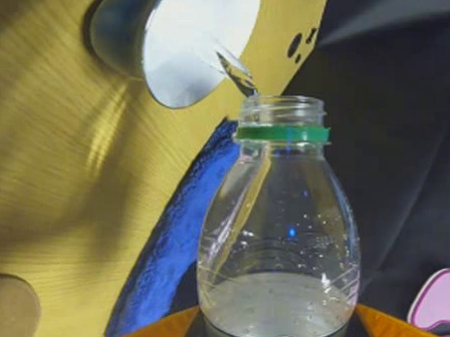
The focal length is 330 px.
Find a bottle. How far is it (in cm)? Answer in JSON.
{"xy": [280, 237], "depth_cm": 10.5}
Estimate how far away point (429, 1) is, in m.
0.519
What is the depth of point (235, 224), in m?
0.109
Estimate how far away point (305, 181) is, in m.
0.108
